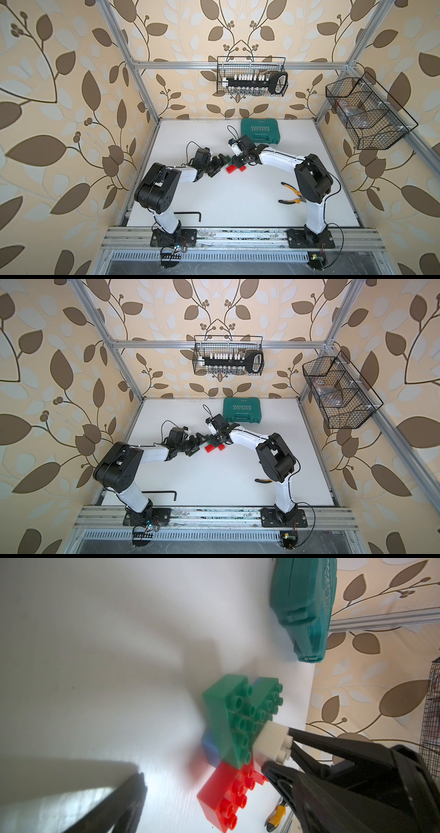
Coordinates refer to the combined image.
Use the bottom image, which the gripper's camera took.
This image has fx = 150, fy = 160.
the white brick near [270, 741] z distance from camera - 13 cm
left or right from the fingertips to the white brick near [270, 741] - right
